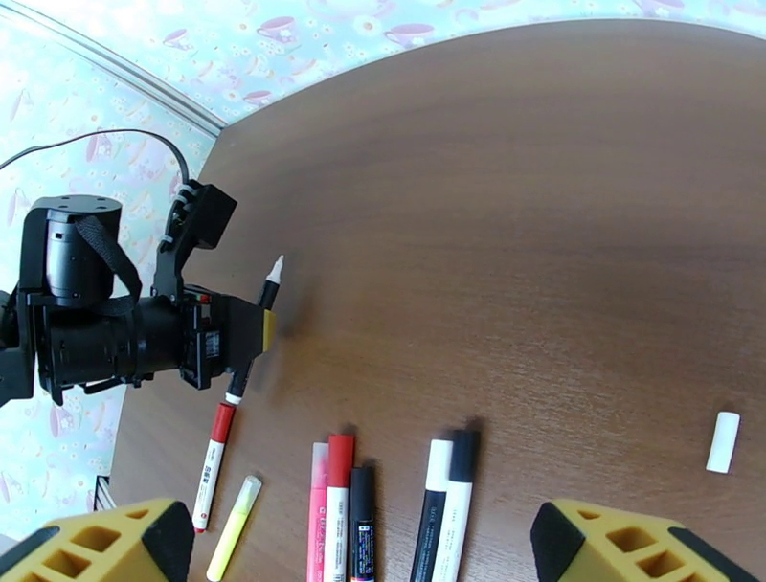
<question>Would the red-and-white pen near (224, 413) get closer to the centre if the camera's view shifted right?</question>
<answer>No.</answer>
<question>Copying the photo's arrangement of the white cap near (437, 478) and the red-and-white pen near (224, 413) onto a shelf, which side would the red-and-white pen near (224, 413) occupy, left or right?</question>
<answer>Left.</answer>
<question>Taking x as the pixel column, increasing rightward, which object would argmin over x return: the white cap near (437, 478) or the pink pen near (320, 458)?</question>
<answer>The pink pen.</answer>
